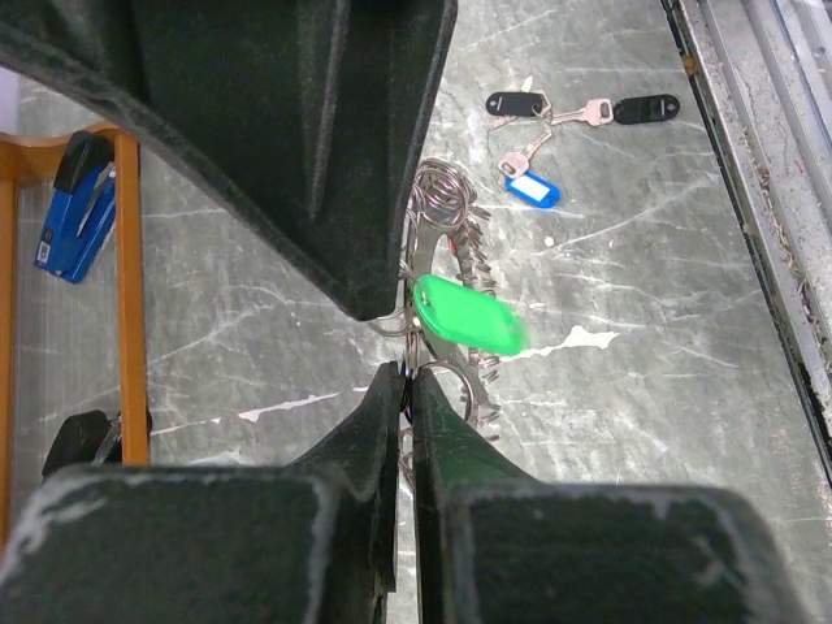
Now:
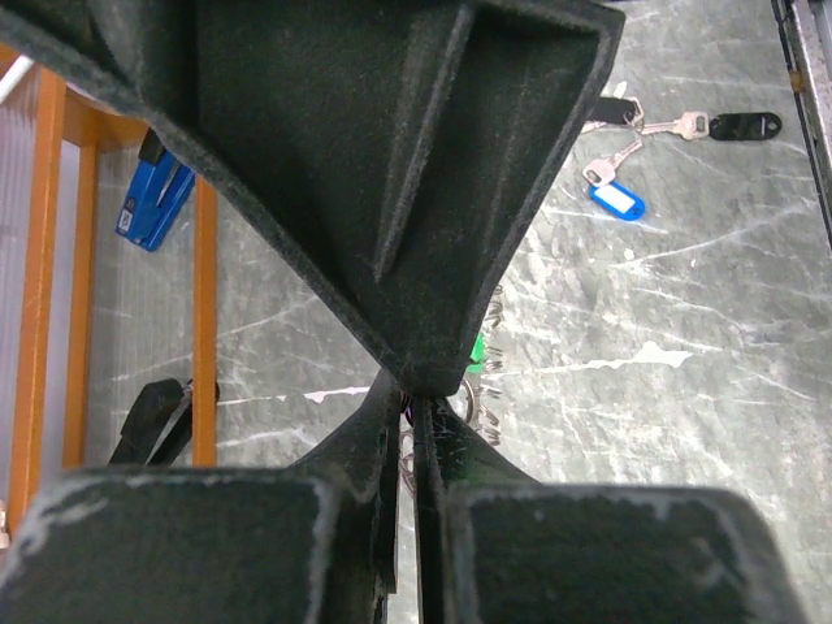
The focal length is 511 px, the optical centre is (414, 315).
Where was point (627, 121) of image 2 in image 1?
[536, 113]
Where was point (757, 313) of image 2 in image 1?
[676, 288]
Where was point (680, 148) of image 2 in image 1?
[588, 135]
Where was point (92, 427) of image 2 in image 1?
[19, 473]
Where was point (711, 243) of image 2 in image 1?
[626, 223]
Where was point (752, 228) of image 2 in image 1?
[662, 205]
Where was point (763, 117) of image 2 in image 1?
[662, 99]
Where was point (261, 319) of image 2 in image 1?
[192, 341]
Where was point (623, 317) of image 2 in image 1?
[549, 304]
